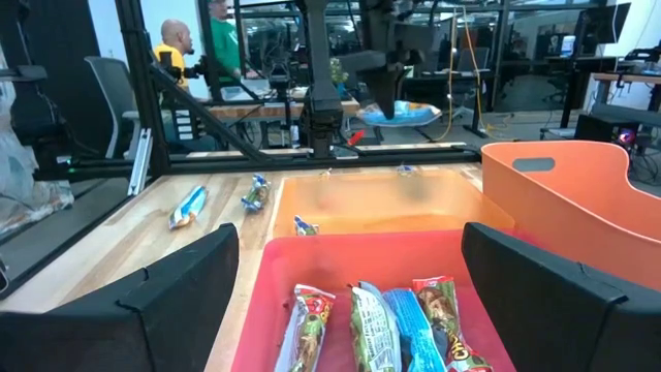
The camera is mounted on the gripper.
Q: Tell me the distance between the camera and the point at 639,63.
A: Around 3.138 m.
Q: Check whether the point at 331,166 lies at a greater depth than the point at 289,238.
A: yes
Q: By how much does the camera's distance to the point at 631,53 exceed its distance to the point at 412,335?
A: Depth difference is 2.980 m.
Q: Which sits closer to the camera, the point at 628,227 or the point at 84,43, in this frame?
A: It looks like the point at 628,227 is nearer.
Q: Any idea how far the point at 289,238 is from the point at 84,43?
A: Somewhere around 3.148 m.
